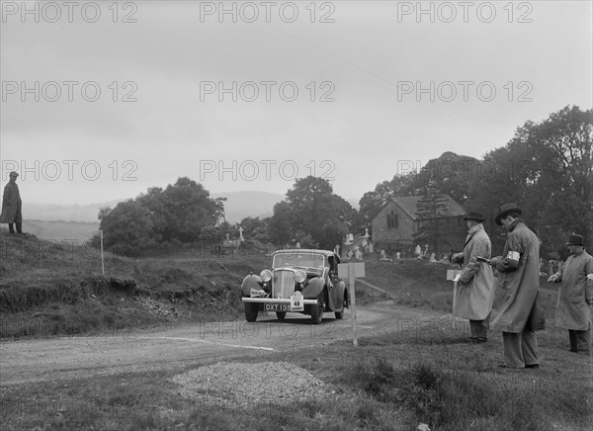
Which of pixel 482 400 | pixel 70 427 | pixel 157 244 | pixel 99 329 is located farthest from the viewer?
pixel 157 244

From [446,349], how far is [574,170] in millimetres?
55885

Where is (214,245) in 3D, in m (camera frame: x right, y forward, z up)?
(-5.17, 42.56, -1.91)

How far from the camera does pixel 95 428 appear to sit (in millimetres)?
5539

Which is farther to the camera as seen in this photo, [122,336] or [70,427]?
[122,336]

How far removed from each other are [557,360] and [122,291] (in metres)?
11.7

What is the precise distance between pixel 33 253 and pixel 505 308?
1409 cm

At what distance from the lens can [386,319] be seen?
1770 cm

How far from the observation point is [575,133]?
208 feet

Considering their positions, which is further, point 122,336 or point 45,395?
point 122,336

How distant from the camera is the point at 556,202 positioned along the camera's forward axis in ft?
192

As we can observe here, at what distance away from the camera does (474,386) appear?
8.17 metres

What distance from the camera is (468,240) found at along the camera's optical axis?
38.0 ft

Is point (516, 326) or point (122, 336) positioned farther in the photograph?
point (122, 336)

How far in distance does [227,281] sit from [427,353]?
1620 cm

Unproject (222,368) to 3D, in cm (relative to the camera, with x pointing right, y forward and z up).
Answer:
(-84, 763, -173)

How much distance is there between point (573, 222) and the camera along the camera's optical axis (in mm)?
57562

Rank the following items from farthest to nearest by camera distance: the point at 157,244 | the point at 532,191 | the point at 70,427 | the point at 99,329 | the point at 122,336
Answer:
the point at 532,191, the point at 157,244, the point at 99,329, the point at 122,336, the point at 70,427

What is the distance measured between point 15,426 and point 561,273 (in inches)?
428

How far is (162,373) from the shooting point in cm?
741

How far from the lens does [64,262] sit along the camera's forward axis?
1900cm

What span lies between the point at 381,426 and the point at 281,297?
959 centimetres

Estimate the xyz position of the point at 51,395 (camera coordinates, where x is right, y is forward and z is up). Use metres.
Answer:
(-2.28, 6.25, -1.68)
